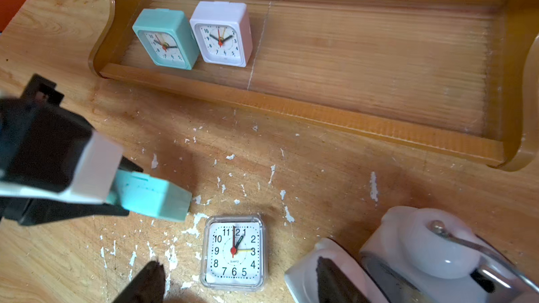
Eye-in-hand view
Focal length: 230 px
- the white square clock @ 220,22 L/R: Left
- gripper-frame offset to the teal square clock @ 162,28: Left: 0.089 m / up: 0.083 m / forward: 0.220 m
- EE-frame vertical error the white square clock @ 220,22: Up: 0.089 m
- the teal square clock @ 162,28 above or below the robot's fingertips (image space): Above
